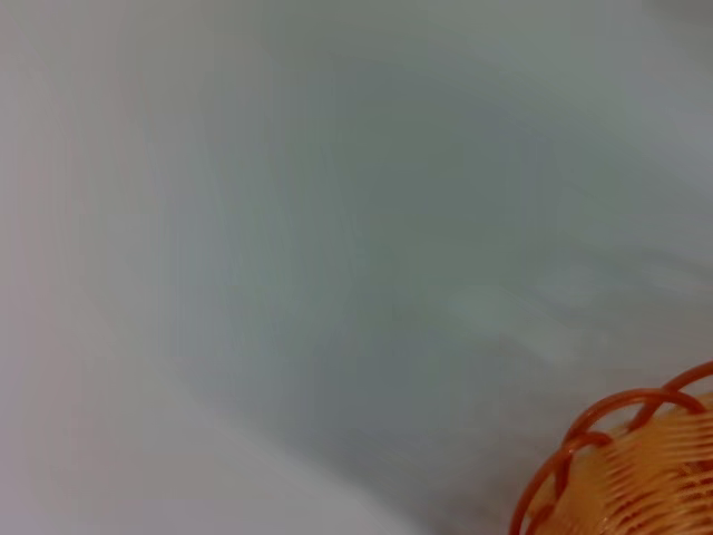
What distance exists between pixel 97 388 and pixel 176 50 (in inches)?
5.22

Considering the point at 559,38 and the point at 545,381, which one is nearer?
the point at 545,381

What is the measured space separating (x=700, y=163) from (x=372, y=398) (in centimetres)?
14.0

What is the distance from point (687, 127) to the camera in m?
0.243

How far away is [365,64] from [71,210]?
12.2 centimetres

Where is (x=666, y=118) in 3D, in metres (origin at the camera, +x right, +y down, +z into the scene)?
(0.113, -0.054, 0.245)

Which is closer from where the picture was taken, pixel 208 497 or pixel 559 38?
pixel 208 497

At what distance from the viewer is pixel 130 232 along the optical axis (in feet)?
0.811

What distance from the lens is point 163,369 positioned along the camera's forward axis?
232 mm

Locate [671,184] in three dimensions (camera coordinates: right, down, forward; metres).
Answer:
(0.112, -0.030, 0.237)

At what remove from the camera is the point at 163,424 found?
8.91 inches

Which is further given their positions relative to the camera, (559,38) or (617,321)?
(559,38)

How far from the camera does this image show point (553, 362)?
22.3 centimetres

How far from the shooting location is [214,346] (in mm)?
233

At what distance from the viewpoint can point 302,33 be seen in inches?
10.47

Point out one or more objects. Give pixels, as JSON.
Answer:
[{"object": "basket", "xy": [624, 468]}]

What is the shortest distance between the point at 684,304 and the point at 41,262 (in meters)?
0.222

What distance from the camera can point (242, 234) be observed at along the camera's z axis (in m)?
0.244
